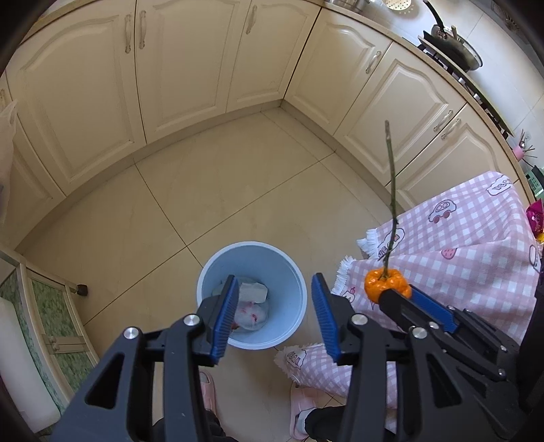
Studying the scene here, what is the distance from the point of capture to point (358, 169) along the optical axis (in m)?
1.109

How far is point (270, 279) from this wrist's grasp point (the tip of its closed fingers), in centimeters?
49.1

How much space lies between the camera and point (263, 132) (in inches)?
42.34

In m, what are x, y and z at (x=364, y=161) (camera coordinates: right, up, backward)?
(0.503, 0.364, -1.045)

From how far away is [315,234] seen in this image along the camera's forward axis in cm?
87.8

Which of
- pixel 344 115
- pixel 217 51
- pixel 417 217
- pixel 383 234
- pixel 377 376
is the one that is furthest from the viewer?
pixel 344 115

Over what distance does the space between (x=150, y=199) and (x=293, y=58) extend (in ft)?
3.394

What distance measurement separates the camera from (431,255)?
0.748 feet

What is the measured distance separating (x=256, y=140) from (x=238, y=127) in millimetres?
134

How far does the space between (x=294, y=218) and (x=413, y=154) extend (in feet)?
2.203

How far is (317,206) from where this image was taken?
3.098ft

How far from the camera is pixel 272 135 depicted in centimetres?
108.0

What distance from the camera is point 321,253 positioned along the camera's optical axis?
0.846 m

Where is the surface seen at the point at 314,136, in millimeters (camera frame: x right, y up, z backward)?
(251, 558, -1188)

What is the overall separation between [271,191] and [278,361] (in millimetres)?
672

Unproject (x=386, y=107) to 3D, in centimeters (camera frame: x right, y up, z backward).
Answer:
(53.4, 56.8, -76.9)

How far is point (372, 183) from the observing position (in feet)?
3.575

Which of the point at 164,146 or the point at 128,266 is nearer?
the point at 128,266

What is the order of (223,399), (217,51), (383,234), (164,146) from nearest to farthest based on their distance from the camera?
1. (383,234)
2. (223,399)
3. (217,51)
4. (164,146)

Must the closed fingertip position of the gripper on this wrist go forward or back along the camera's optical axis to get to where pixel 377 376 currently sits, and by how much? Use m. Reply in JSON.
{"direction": "back", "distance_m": 0.081}

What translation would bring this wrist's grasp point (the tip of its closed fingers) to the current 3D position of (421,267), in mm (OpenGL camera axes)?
(208, -22, -107)

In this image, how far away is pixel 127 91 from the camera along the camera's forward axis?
0.469 meters

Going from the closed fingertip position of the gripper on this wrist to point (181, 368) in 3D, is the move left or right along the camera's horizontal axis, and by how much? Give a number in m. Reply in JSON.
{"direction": "left", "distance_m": 0.030}

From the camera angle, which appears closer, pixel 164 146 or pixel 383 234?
pixel 383 234

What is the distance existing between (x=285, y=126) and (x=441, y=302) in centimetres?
119.8

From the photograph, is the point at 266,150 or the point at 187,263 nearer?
the point at 187,263

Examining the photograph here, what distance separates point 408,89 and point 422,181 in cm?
46.1
